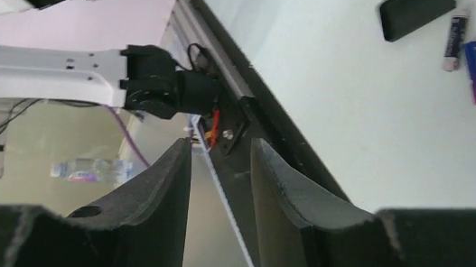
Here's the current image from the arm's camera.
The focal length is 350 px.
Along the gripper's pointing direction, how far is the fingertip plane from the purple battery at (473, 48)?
about 9.5 centimetres
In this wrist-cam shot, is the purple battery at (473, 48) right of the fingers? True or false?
true
